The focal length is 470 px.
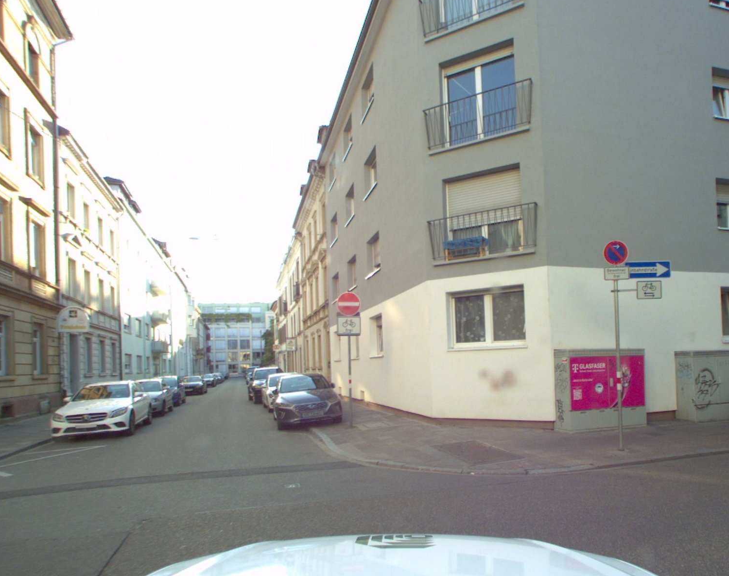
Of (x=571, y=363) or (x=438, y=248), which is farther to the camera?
(x=438, y=248)

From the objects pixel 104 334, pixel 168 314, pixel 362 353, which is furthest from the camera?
pixel 168 314

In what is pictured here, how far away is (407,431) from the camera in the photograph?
10204 mm

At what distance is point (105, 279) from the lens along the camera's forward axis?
2902 centimetres

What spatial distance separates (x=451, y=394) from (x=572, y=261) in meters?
3.88

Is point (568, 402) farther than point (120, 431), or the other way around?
point (120, 431)

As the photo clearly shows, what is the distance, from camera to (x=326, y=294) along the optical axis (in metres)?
25.8

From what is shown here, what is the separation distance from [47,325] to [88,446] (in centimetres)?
1105

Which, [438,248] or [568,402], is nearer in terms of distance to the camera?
[568,402]

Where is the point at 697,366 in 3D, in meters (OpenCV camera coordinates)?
(7.41, 1.71, 9.97)

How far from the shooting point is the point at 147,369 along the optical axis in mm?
40593

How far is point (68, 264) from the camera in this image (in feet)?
76.2

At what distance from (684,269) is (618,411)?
4.01 metres

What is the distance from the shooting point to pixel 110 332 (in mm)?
29062

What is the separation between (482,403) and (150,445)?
7.59m

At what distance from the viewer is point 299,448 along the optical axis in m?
9.48

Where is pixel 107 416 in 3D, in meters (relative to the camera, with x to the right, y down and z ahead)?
(-6.41, 3.20, 11.81)

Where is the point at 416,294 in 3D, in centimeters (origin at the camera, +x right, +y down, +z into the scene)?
(133, 18, 1179)

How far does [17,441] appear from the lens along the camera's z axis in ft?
39.5

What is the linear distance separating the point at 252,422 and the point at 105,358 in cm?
1740

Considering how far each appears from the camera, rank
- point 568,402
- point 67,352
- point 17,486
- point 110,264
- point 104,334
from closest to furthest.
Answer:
point 17,486 < point 568,402 < point 67,352 < point 104,334 < point 110,264

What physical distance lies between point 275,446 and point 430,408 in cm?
367

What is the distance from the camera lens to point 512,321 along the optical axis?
10.4 metres
